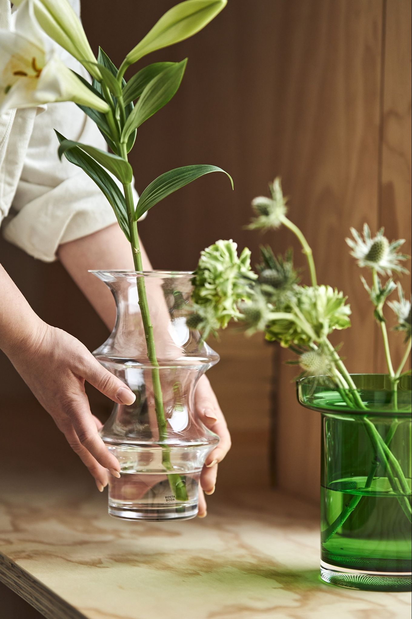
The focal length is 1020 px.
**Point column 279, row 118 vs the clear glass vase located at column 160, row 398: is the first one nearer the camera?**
No.

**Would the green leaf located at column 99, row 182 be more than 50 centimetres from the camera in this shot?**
Yes.

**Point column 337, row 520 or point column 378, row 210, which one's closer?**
Point column 337, row 520.

